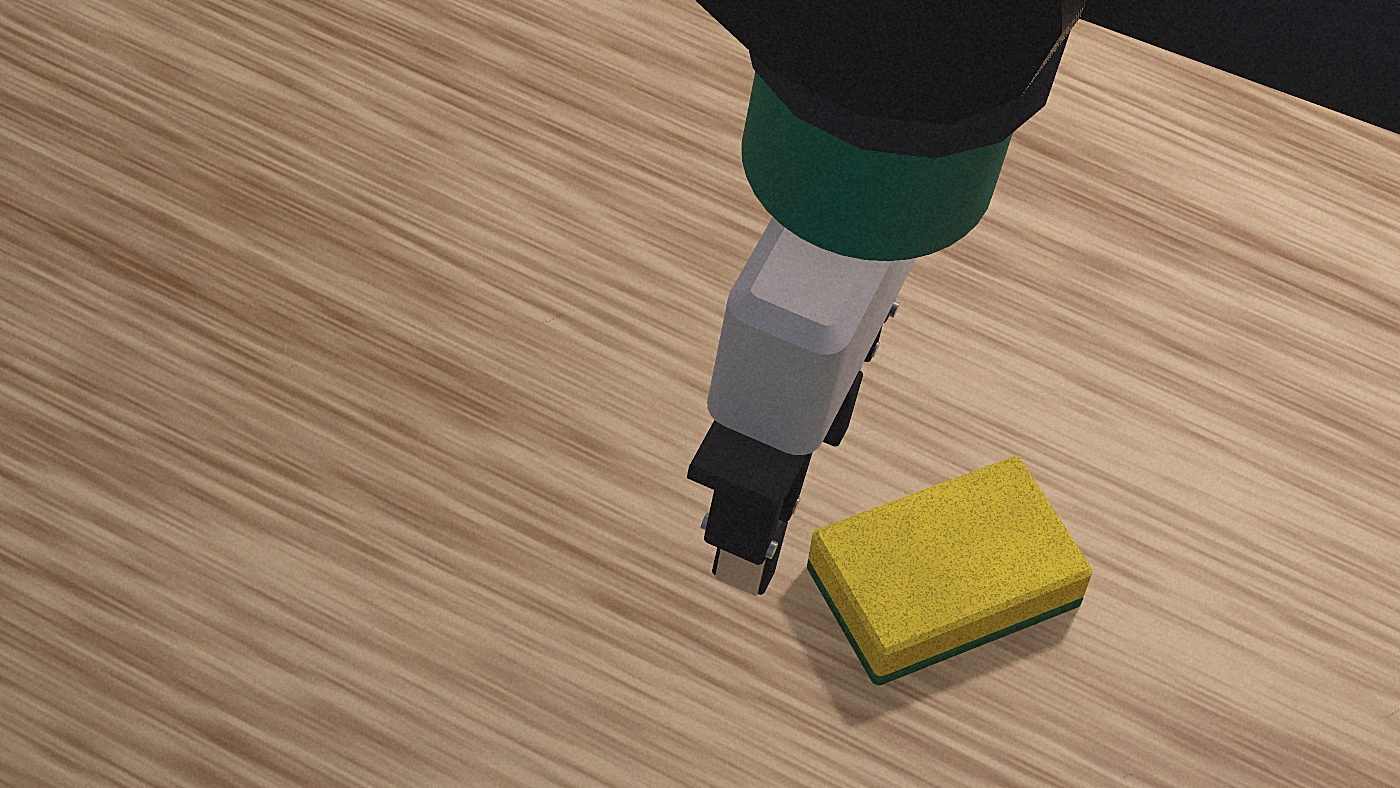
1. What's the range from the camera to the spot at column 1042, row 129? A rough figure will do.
110 cm
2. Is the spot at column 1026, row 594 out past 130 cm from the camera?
Nope
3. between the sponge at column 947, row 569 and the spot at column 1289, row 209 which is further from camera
The spot at column 1289, row 209
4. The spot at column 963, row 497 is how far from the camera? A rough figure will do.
95 cm
